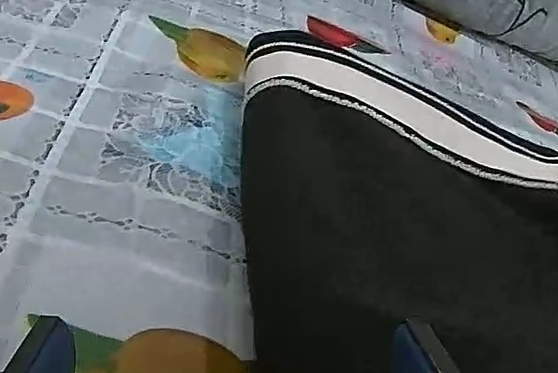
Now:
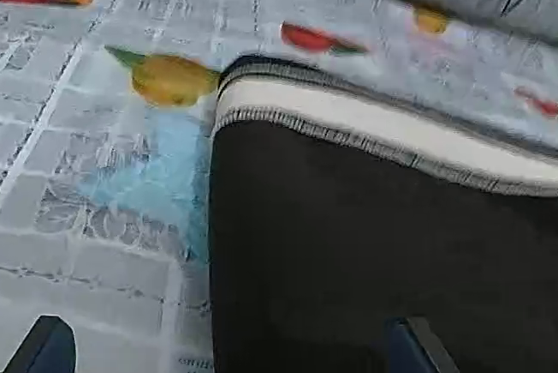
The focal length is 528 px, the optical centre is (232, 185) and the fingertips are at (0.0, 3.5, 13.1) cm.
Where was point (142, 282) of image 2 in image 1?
[209, 238]
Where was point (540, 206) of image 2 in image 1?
[526, 196]
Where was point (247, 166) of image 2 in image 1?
[274, 133]
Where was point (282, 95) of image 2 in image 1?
[300, 66]
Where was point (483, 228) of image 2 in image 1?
[477, 216]
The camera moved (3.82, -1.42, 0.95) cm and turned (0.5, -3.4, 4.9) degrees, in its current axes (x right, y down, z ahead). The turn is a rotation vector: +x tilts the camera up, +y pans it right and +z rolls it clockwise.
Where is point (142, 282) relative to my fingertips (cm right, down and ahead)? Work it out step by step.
Match in image 1: (209, 238)
Lens distortion: small
With the camera's turn undone = (209, 238) rotated by (-0.5, 3.4, -4.9) degrees = (245, 243)
Parallax in x = 245 - 142 = 103 px
Pixels from centre = 245 - 232 = 13 px
Depth = (focal length × move right - pixels from centre × move ahead) / parallax = (528 × 3.82 - 13 × 0.95) / 103 = (2016.96 - 12.35) / 103 = 2004.61 / 103 = 19.5 cm
Right of the camera = (x - centre x) × depth / focal length = (142 - 232) × 19.5 / 528 = -3.3 cm
Down from the camera = (y - centre y) × depth / focal length = (282 - 185) × 19.5 / 528 = 3.6 cm
From the fingertips = (right, down, depth) - fingertips = (-3.3, 3.6, 19.5) - (0.0, 3.5, 13.1) = (-3.3, 0.1, 6.4) cm
Is that point where the fingertips would close? no
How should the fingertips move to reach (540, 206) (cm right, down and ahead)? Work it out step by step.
Match in image 1: (526, 196)
Lens distortion: too large to triangulate
Depth by eye ≈ 23.5 cm
Right of the camera ≈ 15.6 cm
Down from the camera ≈ 1.0 cm
From the fingertips = (right, down, depth) - fingertips = (15.6, 1.0, 23.5) - (0.0, 3.5, 13.1) = (15.6, -2.5, 10.4) cm
Is that point where the fingertips would close? no
